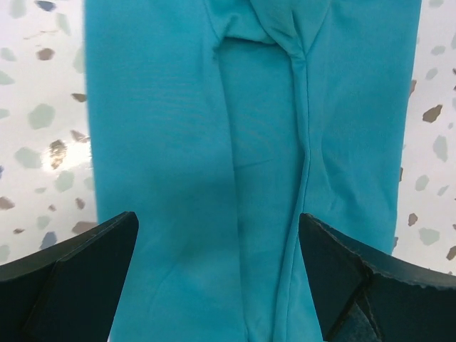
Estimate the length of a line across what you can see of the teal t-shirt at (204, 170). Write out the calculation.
True size ≈ 23.2 cm
Endpoints: (94, 170), (399, 170)
Size in the image = 399 - 94 = 305 px
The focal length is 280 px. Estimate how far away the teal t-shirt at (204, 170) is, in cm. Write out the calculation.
Depth = focal length * true size / size in the image = 280 * 23.2 / 305 = 21.3 cm
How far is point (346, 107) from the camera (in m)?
0.208
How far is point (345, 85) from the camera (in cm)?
20.7
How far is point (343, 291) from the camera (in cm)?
9.1
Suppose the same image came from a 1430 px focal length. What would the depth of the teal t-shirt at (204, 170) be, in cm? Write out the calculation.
Depth = focal length * true size / size in the image = 1430 * 23.2 / 305 = 108.8 cm
